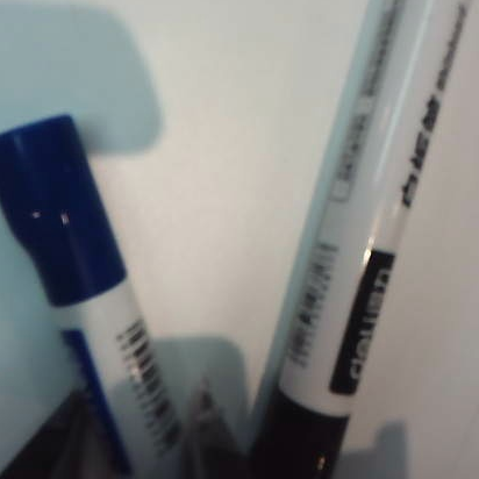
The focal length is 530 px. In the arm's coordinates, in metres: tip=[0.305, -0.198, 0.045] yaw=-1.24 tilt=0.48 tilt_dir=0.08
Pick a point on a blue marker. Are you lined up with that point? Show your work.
Blue marker: pixel (35, 164)
Going straight down, the gripper lands at: (139, 412)
Gap right in the image ≈ -0.019 m
Gap up in the image ≈ 0.044 m
Image right, in the arm's axes = (cos(yaw), sin(yaw)) = (cos(-1.24), sin(-1.24)) = (0.325, -0.946)
Image up, in the arm's axes = (-sin(yaw), cos(yaw)) = (0.946, 0.325)
Move = gap right × image right + gap up × image up = -0.019 × (0.325, -0.946) + 0.044 × (0.946, 0.325) = (0.035, 0.032) m
New position = tip + move = (0.305, -0.198) + (0.035, 0.032) = (0.340, -0.166) m
Distance to move = √(0.035² + 0.032²) = 0.047 m
Lined up (within 0.02 m)? 0.047 ≥ 0.02, so no
